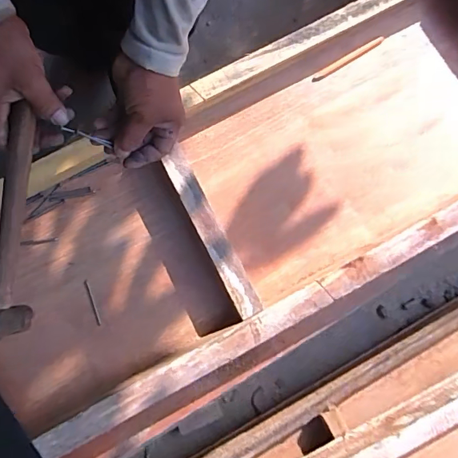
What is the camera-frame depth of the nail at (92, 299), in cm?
71.4
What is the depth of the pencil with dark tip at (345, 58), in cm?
80.2
